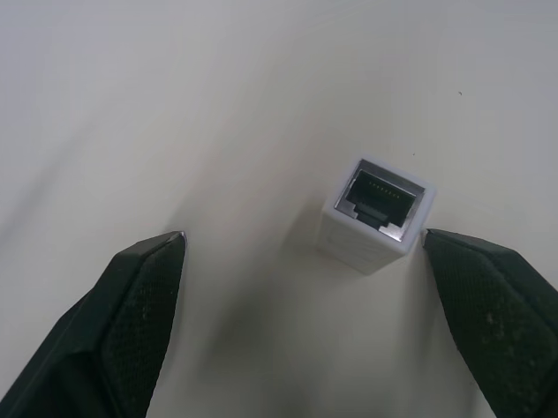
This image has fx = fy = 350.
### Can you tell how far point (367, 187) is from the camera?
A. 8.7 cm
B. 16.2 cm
A. 8.7 cm

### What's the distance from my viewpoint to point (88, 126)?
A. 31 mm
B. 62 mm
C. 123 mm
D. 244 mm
C. 123 mm

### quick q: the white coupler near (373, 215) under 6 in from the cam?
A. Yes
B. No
A. Yes

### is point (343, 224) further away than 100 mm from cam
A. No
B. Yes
A. No

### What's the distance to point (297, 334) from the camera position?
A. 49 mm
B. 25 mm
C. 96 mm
C. 96 mm

